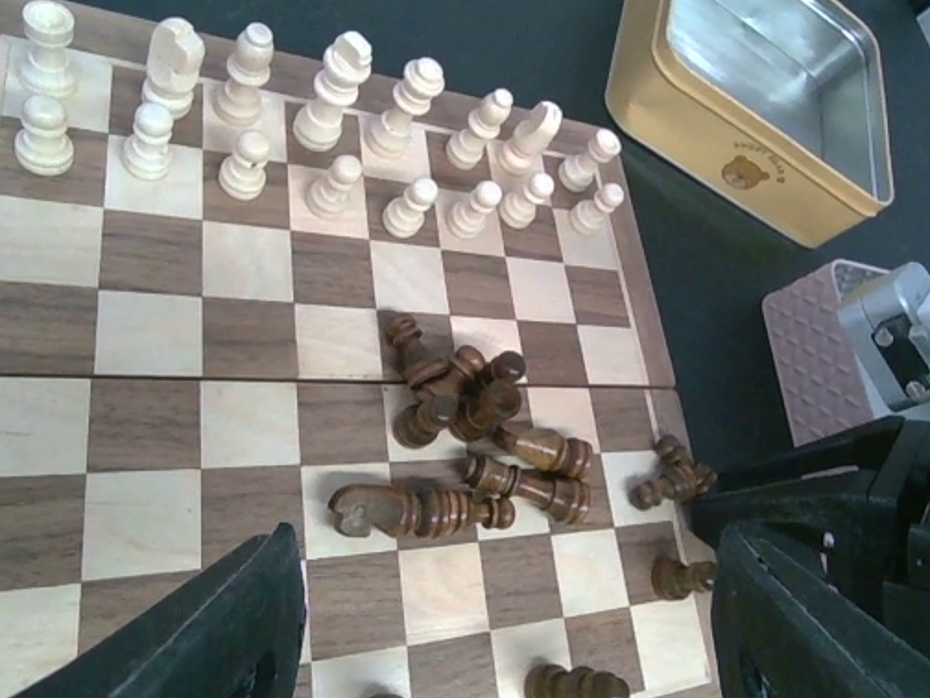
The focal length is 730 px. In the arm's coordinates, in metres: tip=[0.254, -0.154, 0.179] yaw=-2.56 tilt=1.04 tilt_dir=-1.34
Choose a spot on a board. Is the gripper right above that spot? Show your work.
Board: pixel (157, 375)
Going straight down, the gripper lands at: (257, 647)
Offset right in the image ≈ -0.044 m
Offset up in the image ≈ 0.075 m
Image right, in the arm's axes = (cos(yaw), sin(yaw)) = (cos(-2.56), sin(-2.56)) = (-0.836, -0.549)
Image up, in the arm's axes = (-sin(yaw), cos(yaw)) = (0.549, -0.836)
Move = offset right × image right + offset up × image up = -0.044 × (-0.836, -0.549) + 0.075 × (0.549, -0.836) = (0.078, -0.039) m
Target = tip + move = (0.254, -0.154) + (0.078, -0.039) = (0.332, -0.193) m
Length of the move = √(0.078² + (-0.039)²) = 0.087 m
Lined up (within 0.02 m)? 0.087 ≥ 0.02, so no
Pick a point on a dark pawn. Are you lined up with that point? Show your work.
Dark pawn: pixel (584, 691)
Going straight down, the gripper lands at: (257, 647)
Offset right in the image ≈ 0.094 m
Offset up in the image ≈ -0.010 m
Image right, in the arm's axes = (cos(yaw), sin(yaw)) = (cos(-2.56), sin(-2.56)) = (-0.836, -0.549)
Image up, in the arm's axes = (-sin(yaw), cos(yaw)) = (0.549, -0.836)
Move = offset right × image right + offset up × image up = 0.094 × (-0.836, -0.549) + (-0.010) × (0.549, -0.836) = (-0.084, -0.043) m
Target = tip + move = (0.254, -0.154) + (-0.084, -0.043) = (0.170, -0.197) m
Length of the move = √((-0.084)² + (-0.043)²) = 0.094 m
Lined up (within 0.02 m)? 0.094 ≥ 0.02, so no
